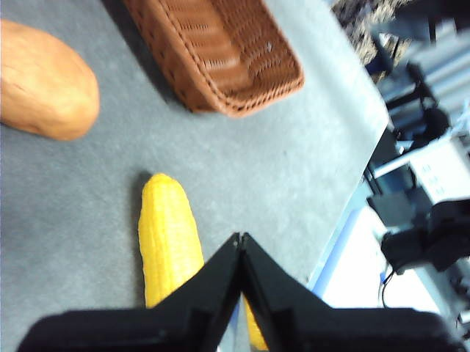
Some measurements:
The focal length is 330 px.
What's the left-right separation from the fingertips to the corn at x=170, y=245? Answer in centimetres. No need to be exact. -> For the fingers to line up with the corn at x=170, y=245, the hand should shift 5cm left.
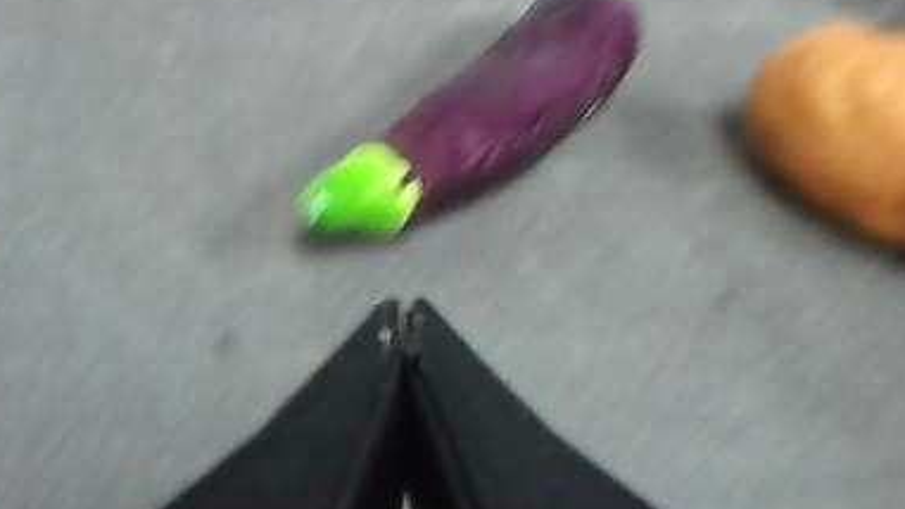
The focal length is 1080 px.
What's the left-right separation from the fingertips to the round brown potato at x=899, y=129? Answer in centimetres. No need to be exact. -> For the fingers to line up with the round brown potato at x=899, y=129, the hand should shift 14cm right.
